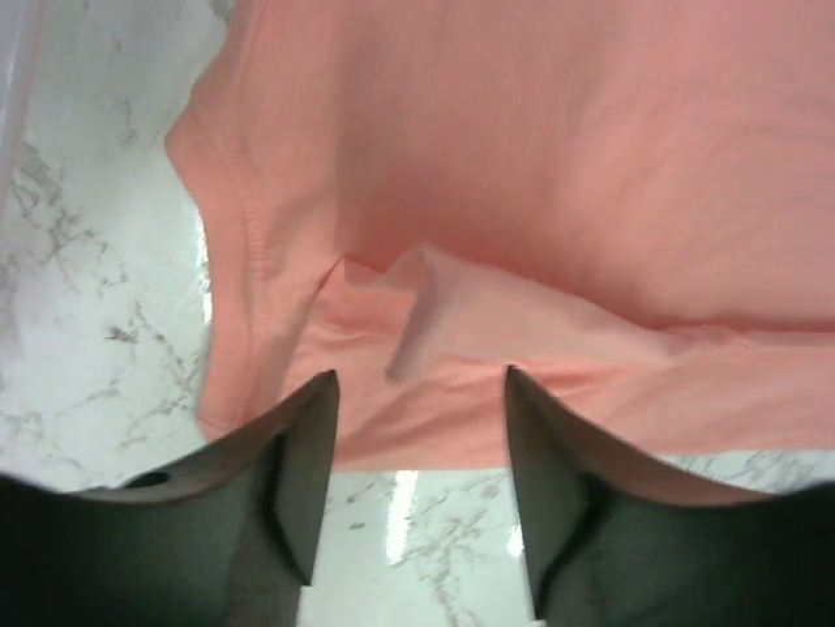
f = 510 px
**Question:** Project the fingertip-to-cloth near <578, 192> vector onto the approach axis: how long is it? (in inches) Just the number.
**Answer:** 5.1

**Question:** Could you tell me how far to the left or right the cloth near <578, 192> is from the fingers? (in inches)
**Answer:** right: 3.1

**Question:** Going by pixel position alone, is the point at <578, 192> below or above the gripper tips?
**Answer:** above

